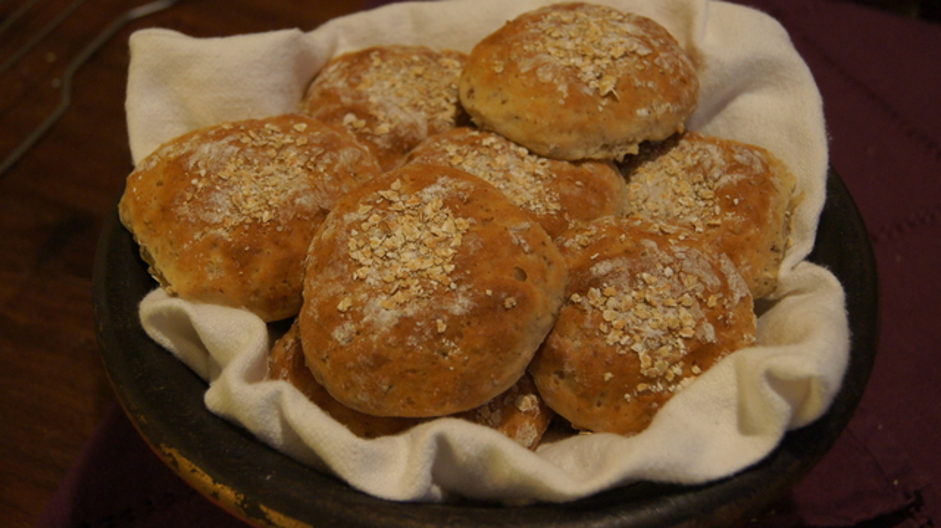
[request] Compare the depth of the bread roll at (491,414) and the point at (727,93). Which is farther?
1. the bread roll at (491,414) 2. the point at (727,93)
[reply] 2
[request] Compare the depth of the point at (663,297) and the point at (353,99). Which is farther?
1. the point at (353,99) 2. the point at (663,297)
[reply] 1
[request] How far does the camera sit from the point at (787,65)?
1. 61.3 cm 2. 35.7 cm
[reply] 2
[request] Kindly provide the distance between the point at (787,65) and the bread roll at (491,414).
1. 31.1 cm 2. 18.6 cm
[reply] 2
[request] How much is the distance from the point at (353,99) to the point at (727,93)?
1. 15.1 cm 2. 7.0 cm 3. 3.2 cm 4. 1.5 cm
[reply] 1
